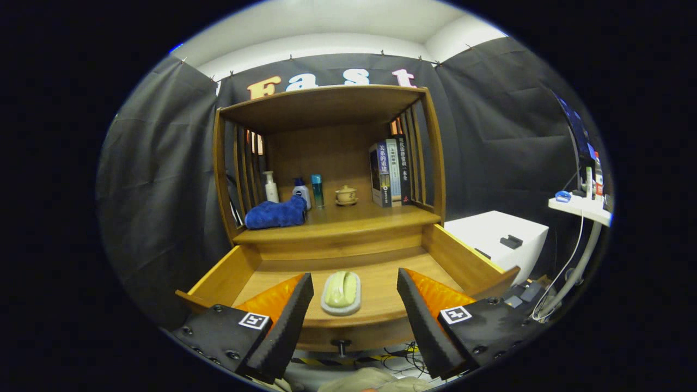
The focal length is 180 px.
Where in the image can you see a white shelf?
(580, 209)

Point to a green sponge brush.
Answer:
(341, 292)

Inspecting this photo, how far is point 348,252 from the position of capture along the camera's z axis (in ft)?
1.61

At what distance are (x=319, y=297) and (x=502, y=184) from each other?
1248 mm

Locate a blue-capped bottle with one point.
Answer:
(301, 191)

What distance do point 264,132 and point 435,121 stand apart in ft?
2.02

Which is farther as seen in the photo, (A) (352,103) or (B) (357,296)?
(A) (352,103)

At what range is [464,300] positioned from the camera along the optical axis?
7.7cm

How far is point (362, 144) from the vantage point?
0.70 m

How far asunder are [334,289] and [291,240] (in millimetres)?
163

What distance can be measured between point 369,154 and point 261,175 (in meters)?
0.44

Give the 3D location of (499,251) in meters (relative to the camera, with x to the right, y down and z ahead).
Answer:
(0.436, 0.167, 0.382)

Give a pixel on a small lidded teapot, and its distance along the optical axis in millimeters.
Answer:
[346, 195], 659 millimeters

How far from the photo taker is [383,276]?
381 millimetres

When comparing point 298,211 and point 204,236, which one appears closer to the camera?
point 298,211

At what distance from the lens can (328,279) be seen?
0.37 meters

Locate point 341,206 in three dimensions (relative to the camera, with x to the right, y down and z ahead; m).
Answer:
(-0.048, 0.012, 0.681)

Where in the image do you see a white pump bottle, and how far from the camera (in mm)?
(270, 188), 619 mm

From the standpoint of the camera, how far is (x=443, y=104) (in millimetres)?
1036

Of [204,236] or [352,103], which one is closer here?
[352,103]

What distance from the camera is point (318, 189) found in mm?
656

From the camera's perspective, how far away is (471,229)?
0.59 meters

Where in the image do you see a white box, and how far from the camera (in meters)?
[498, 239], 0.451 meters
